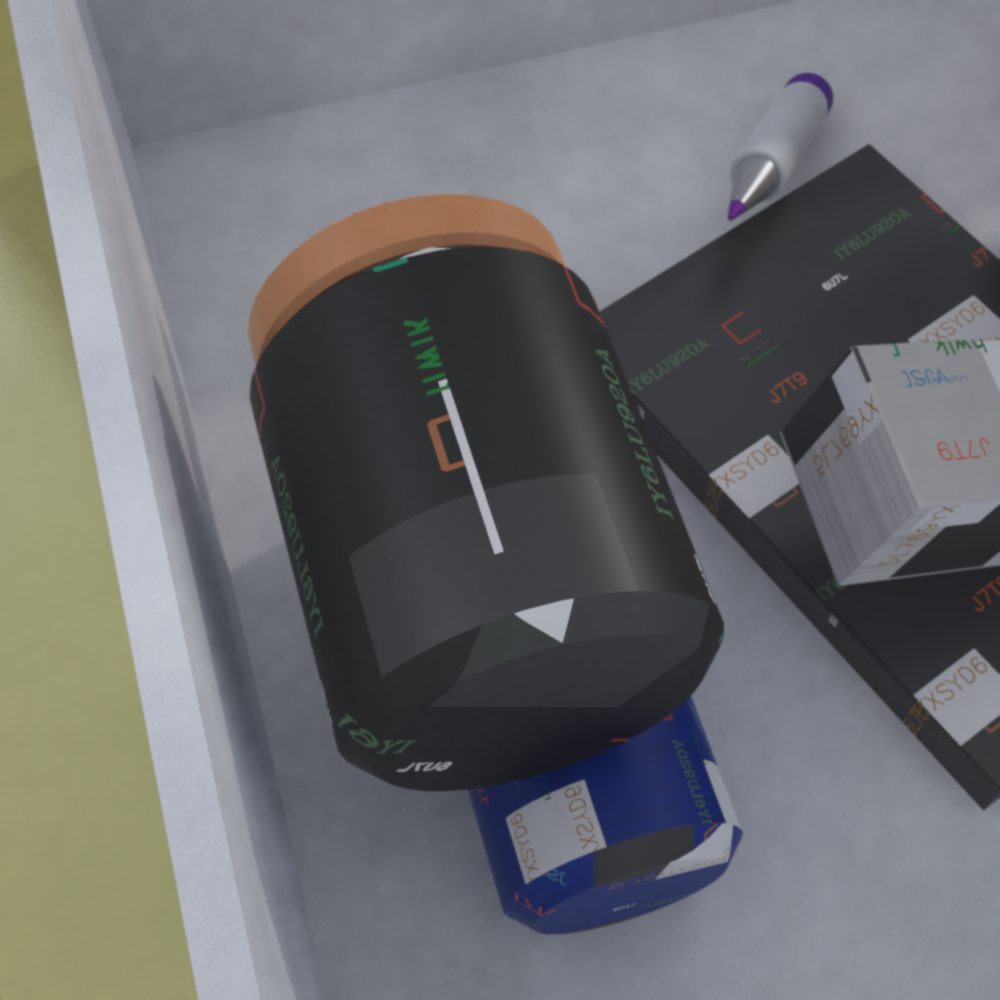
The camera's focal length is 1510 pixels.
### Tell me how far into the scene the marker at (779, 142) sits, measured from the camera.
Approx. 0.472 m

### Compare the jar at (470, 499) with the point at (873, 339): which one is closer to the camera?
The jar at (470, 499)

### How far does the point at (335, 998) lie from the point of view of this shot?
Approx. 0.382 m

### Please give distance of the point at (335, 998) from the jar at (470, 499).
Approx. 0.162 m

### Find the depth of the point at (548, 89).
Approx. 0.529 m

